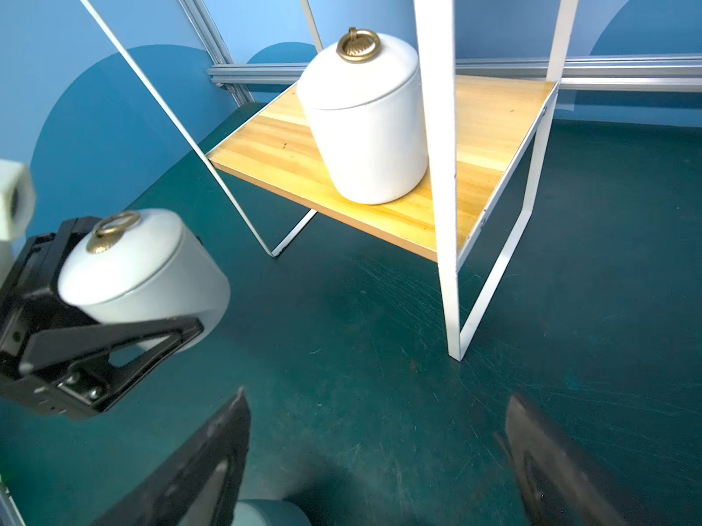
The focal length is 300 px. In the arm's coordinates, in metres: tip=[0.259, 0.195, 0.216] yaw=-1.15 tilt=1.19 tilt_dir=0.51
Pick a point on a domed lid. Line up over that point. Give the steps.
Domed lid: at (130, 245)
Going straight down, the gripper lands at: (423, 488)
Gap right in the image ≈ -0.143 m
Gap up in the image ≈ 0.089 m
Image right, in the arm's axes = (cos(yaw), sin(yaw)) = (cos(-1.15), sin(-1.15)) = (0.408, -0.913)
Image up, in the arm's axes = (-sin(yaw), cos(yaw)) = (0.913, 0.408)
Move = gap right × image right + gap up × image up = -0.143 × (0.408, -0.913) + 0.089 × (0.913, 0.408) = (0.023, 0.167) m
New position = tip + move = (0.259, 0.195) + (0.023, 0.167) = (0.282, 0.362) m
Distance to move = √(0.023² + 0.167²) = 0.169 m
Lined up before the move (within 0.02 m)? 0.169 ≥ 0.02, so no
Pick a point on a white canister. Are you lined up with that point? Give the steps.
White canister: at (358, 90)
Going straight down, the gripper lands at: (423, 488)
Gap right in the image ≈ 0.000 m
Gap up in the image ≈ 0.144 m
Image right, in the arm's axes = (cos(yaw), sin(yaw)) = (cos(-1.15), sin(-1.15)) = (0.408, -0.913)
Image up, in the arm's axes = (-sin(yaw), cos(yaw)) = (0.913, 0.408)
Move = gap right × image right + gap up × image up = 0.000 × (0.408, -0.913) + 0.144 × (0.913, 0.408) = (0.131, 0.059) m
New position = tip + move = (0.259, 0.195) + (0.131, 0.059) = (0.390, 0.254) m
Distance to move = √(0.131² + 0.059²) = 0.144 m
Lined up (within 0.02 m)? 0.144 ≥ 0.02, so no
